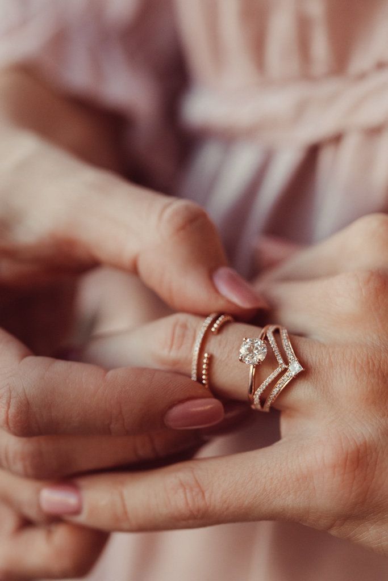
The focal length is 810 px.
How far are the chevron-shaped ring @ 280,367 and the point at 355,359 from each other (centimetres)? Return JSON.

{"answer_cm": 1.7}

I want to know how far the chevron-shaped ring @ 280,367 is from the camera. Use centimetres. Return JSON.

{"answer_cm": 18.2}

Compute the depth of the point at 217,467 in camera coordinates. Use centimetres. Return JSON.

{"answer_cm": 18.5}

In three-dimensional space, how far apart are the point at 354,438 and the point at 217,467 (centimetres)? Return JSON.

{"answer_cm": 3.2}

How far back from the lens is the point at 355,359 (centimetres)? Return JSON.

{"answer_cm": 18.1}

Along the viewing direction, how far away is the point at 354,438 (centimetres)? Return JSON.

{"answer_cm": 17.6}

